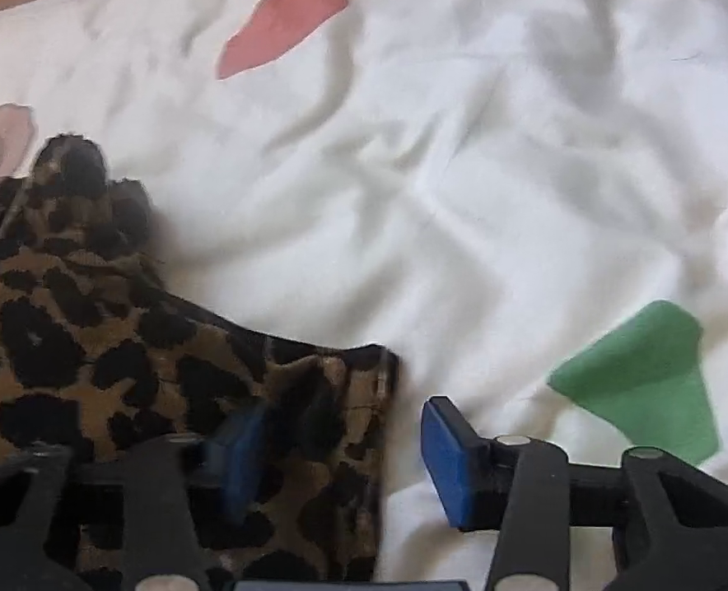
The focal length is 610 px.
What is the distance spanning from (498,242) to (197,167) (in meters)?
0.120

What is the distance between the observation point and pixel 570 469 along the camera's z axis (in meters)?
0.091

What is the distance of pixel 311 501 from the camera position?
0.470ft

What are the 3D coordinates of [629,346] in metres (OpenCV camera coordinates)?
(0.071, 0.014, 0.153)

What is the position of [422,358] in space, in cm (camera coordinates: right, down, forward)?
(1.6, 1.8, 17.0)

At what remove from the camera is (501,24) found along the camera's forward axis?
23.4 centimetres

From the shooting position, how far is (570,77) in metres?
0.213

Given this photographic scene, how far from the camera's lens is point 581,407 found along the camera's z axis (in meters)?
0.151

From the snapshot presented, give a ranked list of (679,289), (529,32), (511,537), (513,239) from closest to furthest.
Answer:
(511,537) < (679,289) < (513,239) < (529,32)

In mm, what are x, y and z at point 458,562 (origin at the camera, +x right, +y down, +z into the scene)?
(23, 65, 138)

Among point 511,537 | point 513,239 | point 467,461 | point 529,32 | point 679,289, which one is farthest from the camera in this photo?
point 529,32

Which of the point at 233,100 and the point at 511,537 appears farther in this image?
the point at 233,100

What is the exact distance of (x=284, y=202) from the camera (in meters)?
0.211

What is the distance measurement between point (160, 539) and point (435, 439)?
68 mm

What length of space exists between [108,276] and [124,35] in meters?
0.208

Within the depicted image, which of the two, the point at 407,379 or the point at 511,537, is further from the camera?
the point at 407,379

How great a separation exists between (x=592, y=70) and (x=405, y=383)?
0.146 metres

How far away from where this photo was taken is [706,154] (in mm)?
190

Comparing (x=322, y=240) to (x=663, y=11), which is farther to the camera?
(x=663, y=11)

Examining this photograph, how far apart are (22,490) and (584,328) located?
0.141 meters

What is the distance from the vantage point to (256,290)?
192 mm

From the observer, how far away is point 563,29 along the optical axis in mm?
228

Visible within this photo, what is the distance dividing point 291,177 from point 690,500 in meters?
0.174
